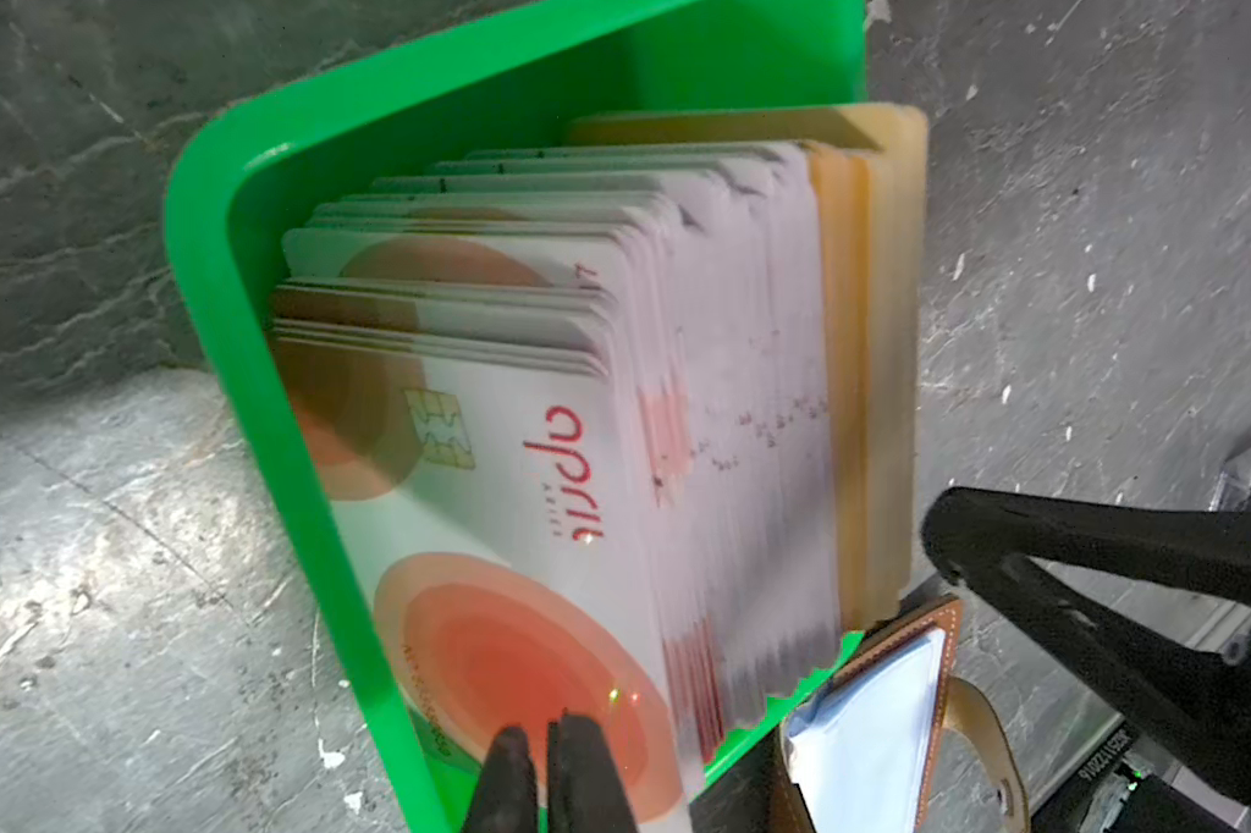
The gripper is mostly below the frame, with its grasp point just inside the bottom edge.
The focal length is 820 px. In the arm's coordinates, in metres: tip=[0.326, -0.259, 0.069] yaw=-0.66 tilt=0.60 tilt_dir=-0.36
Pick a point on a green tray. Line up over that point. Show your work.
Green tray: pixel (789, 17)
Going straight down, the gripper lands at: (351, 534)
Gap right in the picture ≈ 0.057 m
Gap up in the picture ≈ 0.078 m
Picture right, in the arm's axes = (cos(yaw), sin(yaw)) = (cos(-0.66), sin(-0.66)) = (0.790, -0.613)
Picture up, in the arm's axes = (-sin(yaw), cos(yaw)) = (0.613, 0.790)
Move = gap right × picture right + gap up × picture up = 0.057 × (0.790, -0.613) + 0.078 × (0.613, 0.790) = (0.093, 0.027) m
Target = tip + move = (0.326, -0.259) + (0.093, 0.027) = (0.419, -0.232) m
Distance to move = √(0.093² + 0.027²) = 0.097 m
Lined up already (within 0.02 m)? 0.097 ≥ 0.02, so no
